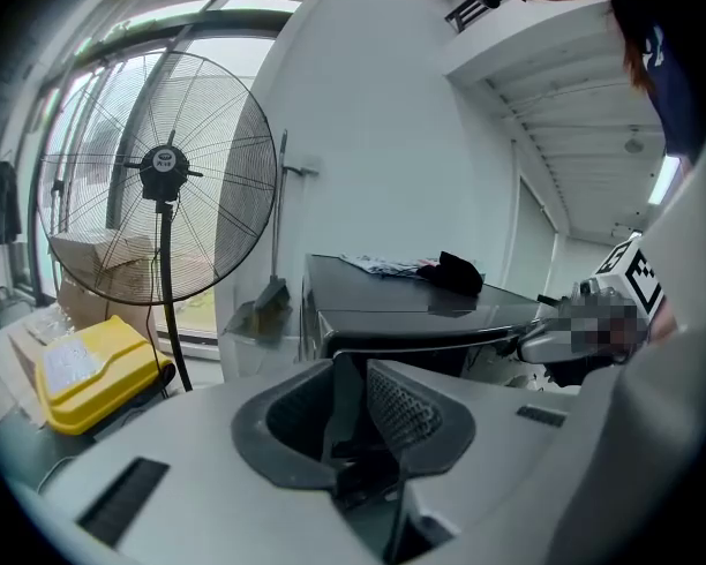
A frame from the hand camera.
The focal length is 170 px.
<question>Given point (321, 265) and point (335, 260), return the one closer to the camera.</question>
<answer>point (321, 265)</answer>
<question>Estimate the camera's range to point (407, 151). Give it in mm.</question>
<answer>862</answer>
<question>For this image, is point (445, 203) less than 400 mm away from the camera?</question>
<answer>no</answer>
